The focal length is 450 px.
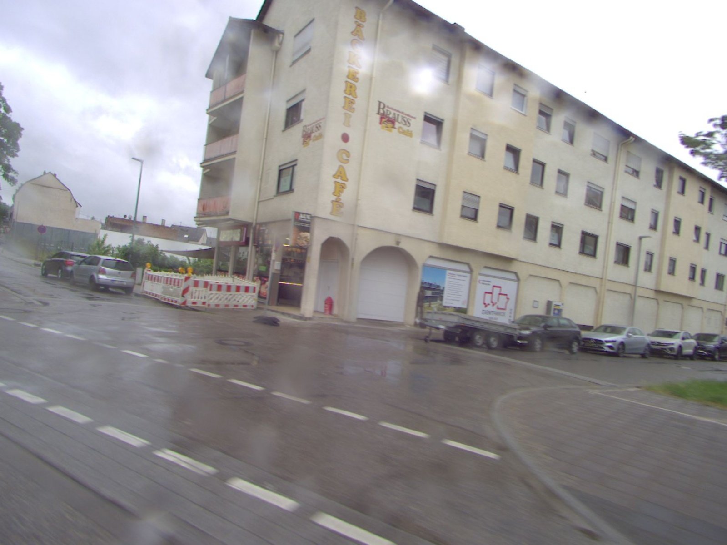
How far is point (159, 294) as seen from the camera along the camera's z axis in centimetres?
1749

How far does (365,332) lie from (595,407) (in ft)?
29.8

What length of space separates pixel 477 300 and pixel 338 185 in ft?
30.0

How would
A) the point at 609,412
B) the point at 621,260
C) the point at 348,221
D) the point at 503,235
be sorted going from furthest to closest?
1. the point at 621,260
2. the point at 503,235
3. the point at 348,221
4. the point at 609,412

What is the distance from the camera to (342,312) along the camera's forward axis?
17.2 meters

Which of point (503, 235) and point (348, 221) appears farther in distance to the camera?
point (503, 235)

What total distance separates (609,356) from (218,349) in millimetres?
17884

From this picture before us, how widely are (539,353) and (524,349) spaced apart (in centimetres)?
123

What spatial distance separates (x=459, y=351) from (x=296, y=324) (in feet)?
18.3

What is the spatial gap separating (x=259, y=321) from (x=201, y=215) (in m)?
11.9

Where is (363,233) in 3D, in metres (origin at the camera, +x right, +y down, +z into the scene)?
(-0.01, -1.48, 17.58)

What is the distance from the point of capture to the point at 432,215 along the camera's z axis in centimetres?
1959

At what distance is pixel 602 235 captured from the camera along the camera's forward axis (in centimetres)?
2748

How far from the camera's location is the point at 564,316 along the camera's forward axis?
25783mm

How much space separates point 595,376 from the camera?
12177 mm

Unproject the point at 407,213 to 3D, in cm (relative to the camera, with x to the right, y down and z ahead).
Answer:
(182, -238, 1877)

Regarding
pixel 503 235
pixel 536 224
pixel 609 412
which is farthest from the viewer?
pixel 536 224

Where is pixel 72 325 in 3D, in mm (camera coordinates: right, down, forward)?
(-5556, 981, 8398)

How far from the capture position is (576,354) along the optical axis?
18.7m

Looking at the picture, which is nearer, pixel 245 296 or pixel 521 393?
pixel 521 393

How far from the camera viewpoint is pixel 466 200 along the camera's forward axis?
801 inches

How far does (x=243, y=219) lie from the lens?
20.9m

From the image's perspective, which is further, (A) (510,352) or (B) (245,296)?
(B) (245,296)
